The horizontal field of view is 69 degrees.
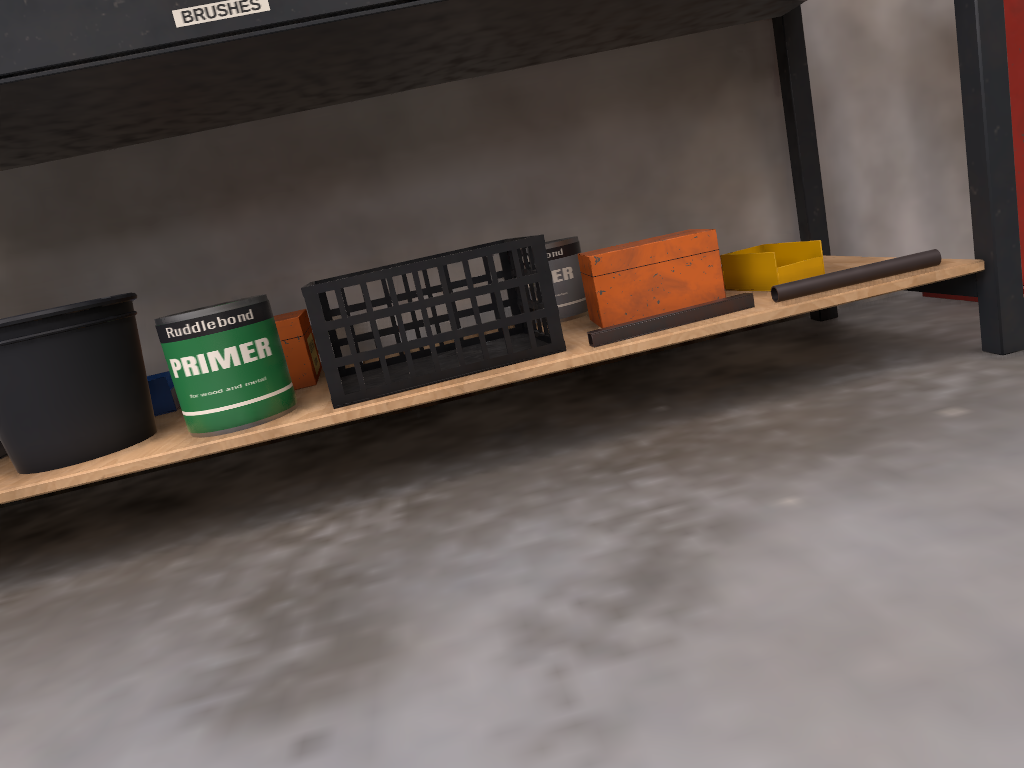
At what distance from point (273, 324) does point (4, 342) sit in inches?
15.46

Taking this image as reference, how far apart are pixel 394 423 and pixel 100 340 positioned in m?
0.704

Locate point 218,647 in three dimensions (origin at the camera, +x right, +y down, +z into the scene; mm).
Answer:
(-339, 305, 863)

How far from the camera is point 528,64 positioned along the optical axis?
1.646 metres

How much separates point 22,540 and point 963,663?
159.6 cm

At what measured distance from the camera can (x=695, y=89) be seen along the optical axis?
1826mm

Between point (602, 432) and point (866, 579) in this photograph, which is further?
point (602, 432)

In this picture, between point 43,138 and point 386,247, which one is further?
point 386,247

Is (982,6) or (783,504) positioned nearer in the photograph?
(783,504)

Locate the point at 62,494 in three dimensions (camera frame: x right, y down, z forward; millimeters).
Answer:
(-1078, 265, 1791)

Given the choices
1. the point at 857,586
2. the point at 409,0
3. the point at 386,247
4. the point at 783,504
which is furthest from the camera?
the point at 386,247

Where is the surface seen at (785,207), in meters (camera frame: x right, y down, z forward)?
(0.700, -0.452, 1.911)

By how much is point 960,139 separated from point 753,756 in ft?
6.380

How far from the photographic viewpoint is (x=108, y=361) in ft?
4.035

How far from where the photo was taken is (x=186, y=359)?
3.855 ft

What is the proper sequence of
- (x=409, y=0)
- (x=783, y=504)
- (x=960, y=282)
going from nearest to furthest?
(x=783, y=504), (x=409, y=0), (x=960, y=282)

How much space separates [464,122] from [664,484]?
109.3 cm

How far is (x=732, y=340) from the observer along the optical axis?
1880mm

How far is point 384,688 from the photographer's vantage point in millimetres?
711

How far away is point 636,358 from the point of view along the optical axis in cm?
191.3

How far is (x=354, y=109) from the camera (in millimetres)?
1731

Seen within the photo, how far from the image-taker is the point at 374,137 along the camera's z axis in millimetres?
1748

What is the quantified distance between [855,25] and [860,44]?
0.047 meters
